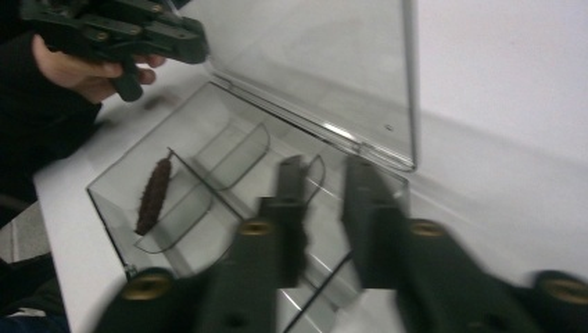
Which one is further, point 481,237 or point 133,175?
point 133,175

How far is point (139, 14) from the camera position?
0.735 ft

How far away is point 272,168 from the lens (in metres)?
0.224

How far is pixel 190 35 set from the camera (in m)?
0.214

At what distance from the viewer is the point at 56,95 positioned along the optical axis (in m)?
0.286

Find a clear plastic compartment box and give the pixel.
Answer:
(229,188)

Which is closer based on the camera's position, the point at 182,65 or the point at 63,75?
the point at 63,75

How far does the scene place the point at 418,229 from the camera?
0.069 meters

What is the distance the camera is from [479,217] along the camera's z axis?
0.155 meters

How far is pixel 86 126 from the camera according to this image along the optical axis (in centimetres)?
35.7

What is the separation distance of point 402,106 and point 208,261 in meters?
0.172

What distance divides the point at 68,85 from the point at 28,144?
105 mm

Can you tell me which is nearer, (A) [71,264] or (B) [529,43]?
(B) [529,43]

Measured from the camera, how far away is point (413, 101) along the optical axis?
215mm

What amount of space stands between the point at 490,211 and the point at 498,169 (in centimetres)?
2.7

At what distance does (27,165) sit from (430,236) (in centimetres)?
44.7

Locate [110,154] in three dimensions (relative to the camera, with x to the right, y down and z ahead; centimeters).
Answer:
(-19.5, -1.2, 31.9)

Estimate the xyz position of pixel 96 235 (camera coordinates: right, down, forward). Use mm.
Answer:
(-165, 58, 251)

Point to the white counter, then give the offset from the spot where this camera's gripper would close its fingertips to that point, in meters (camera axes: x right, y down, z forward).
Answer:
[512, 89], offset (0.132, -0.056, 0.080)
